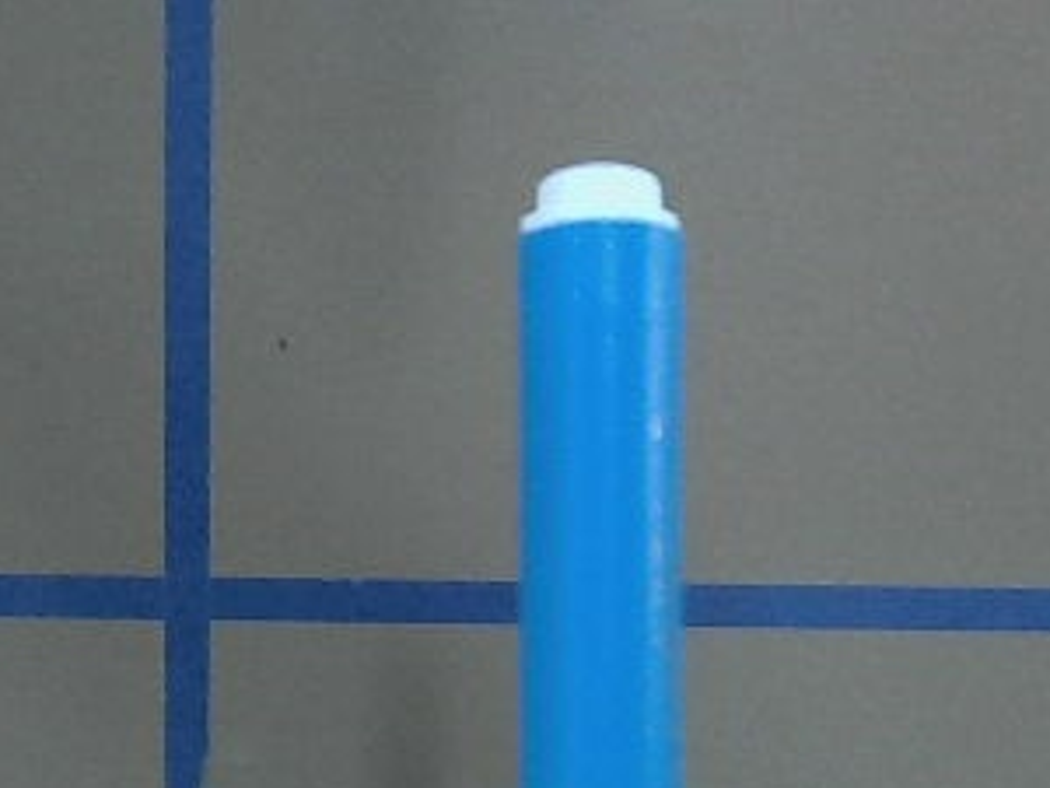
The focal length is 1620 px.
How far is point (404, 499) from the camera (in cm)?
35.8
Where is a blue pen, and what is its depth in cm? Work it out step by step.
Position in the image: (596, 253)
Edges: (523, 752), (677, 752)
Size in the image = 677 - 523 = 154 px
True size ≈ 1.3 cm
Depth = focal length × true size / size in the image = 1620 × 1.3 / 154 = 13.7 cm
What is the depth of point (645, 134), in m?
0.346
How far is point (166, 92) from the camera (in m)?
0.346
